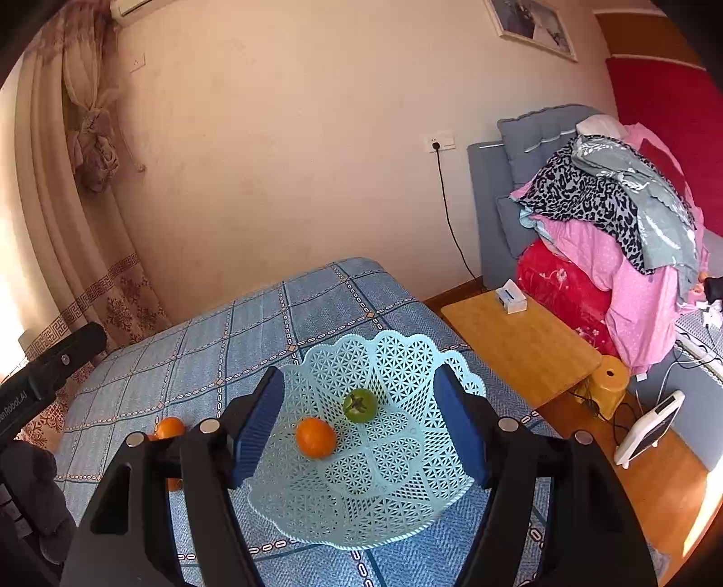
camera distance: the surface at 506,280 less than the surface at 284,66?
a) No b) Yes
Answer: a
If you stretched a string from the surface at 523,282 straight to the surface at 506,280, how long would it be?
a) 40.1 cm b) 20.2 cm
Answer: b
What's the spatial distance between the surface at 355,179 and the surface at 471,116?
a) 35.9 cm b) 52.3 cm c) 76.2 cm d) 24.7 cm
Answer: c
